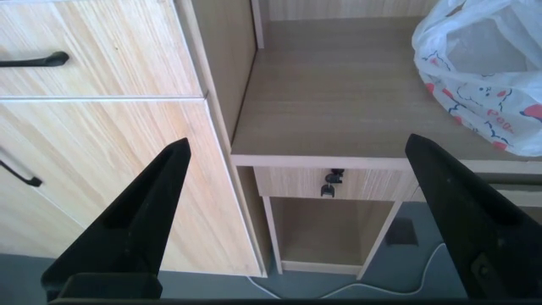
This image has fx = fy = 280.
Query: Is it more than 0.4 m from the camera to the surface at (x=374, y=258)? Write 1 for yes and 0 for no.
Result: 1
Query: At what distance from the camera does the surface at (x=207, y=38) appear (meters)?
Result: Approximately 0.346 m
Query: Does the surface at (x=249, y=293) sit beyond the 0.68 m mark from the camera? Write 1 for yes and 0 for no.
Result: 1
